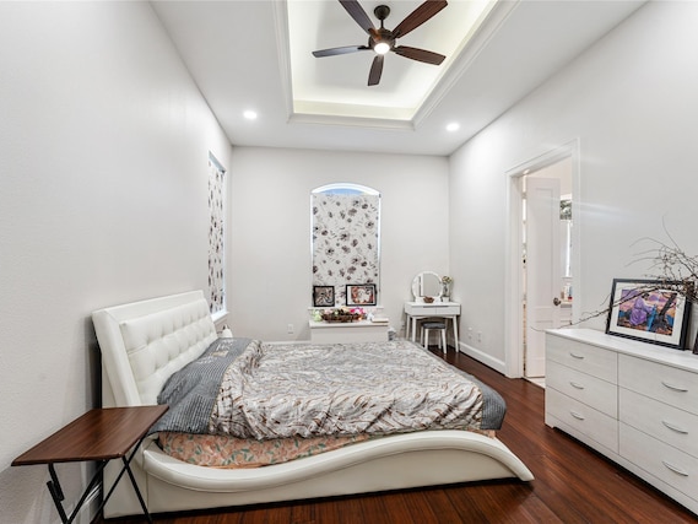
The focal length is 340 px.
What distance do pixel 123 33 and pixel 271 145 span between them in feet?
9.35

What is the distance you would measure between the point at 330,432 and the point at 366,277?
3350mm

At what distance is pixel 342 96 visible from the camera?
13.0 feet

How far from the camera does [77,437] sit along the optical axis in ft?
3.96

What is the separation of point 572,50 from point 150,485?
4.04 m

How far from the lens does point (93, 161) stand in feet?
5.24

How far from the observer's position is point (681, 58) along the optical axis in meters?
2.06

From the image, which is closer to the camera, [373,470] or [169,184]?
[373,470]

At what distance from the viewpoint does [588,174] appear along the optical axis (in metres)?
2.71

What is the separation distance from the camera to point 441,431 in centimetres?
186

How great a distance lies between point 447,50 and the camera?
10.5 feet

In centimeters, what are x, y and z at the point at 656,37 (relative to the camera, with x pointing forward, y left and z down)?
(220, -198, -144)

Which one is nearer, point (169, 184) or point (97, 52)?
point (97, 52)

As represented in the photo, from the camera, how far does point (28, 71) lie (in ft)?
4.00

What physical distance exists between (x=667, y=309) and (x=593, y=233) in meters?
0.78

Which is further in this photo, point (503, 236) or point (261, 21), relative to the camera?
point (503, 236)

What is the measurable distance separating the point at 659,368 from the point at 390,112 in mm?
3662

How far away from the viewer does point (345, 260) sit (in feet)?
16.3

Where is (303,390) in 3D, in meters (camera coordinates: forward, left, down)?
(1.98, 0.27, 0.76)

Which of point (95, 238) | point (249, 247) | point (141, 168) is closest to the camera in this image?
point (95, 238)

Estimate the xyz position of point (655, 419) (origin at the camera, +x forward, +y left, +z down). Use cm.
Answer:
(185, -166, 85)

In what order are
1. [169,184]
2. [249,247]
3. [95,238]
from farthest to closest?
[249,247]
[169,184]
[95,238]

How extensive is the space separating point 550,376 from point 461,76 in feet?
8.63
